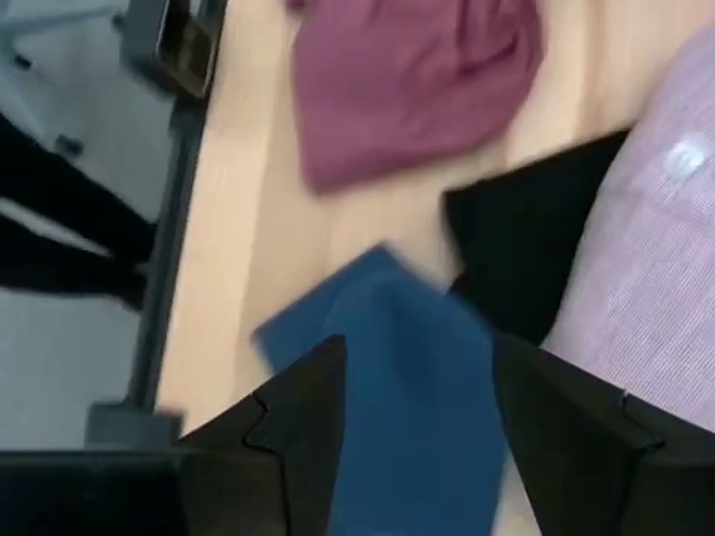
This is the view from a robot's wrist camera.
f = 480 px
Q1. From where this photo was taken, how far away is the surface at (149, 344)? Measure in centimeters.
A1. 28.4 cm

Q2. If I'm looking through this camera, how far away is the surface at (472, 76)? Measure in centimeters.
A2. 26.4 cm

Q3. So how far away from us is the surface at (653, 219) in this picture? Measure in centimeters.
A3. 18.3 cm

